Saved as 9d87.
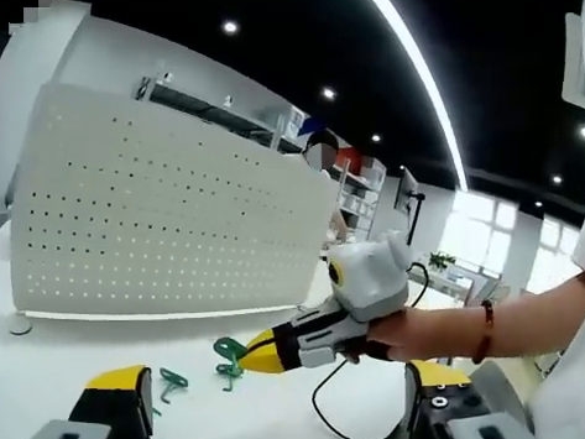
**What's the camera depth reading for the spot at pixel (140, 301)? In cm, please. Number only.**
39.4

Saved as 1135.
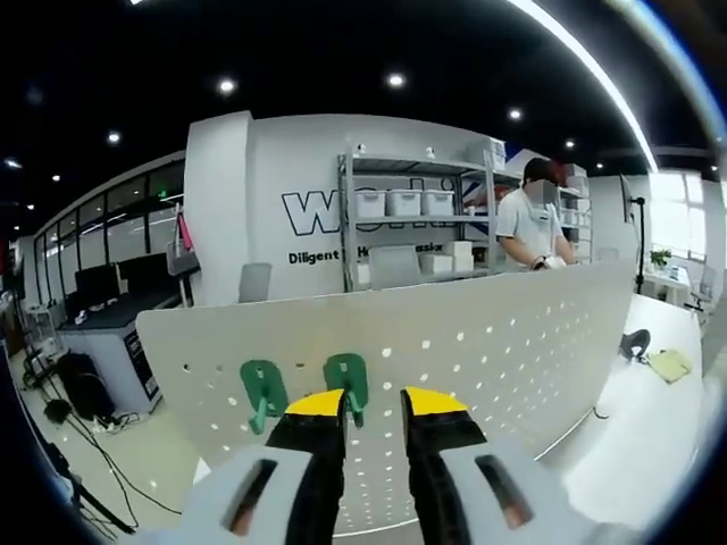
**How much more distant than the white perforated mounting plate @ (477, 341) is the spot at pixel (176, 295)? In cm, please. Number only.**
161.3

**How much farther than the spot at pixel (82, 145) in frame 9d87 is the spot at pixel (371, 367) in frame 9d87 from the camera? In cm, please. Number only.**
19.4

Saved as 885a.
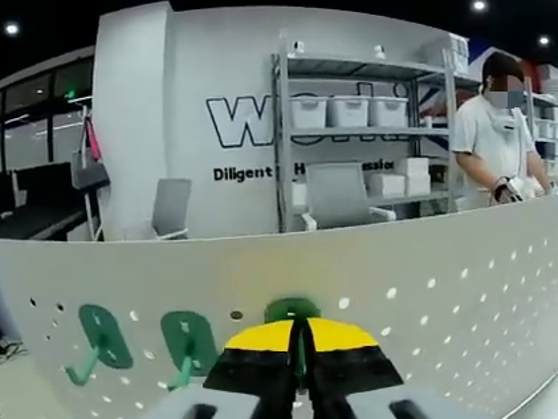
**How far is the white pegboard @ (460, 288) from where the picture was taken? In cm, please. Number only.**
14.0

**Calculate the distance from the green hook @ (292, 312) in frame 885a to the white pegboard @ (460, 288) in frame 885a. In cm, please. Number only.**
10.4

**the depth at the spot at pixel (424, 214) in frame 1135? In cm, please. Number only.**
214.7

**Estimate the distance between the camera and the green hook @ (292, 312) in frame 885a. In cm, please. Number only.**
12.6

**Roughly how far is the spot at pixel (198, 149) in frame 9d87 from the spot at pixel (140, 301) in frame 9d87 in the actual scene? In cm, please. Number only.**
28.9

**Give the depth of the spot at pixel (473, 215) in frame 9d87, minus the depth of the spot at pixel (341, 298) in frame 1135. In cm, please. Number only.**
477.8

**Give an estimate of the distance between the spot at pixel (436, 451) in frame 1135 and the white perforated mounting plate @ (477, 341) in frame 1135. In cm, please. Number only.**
11.0

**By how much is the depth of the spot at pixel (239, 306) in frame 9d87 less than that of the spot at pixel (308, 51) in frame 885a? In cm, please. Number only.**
178.7

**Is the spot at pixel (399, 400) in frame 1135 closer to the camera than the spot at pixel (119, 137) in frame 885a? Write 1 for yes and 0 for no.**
1

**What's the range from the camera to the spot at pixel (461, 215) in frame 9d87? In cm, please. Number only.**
505.1

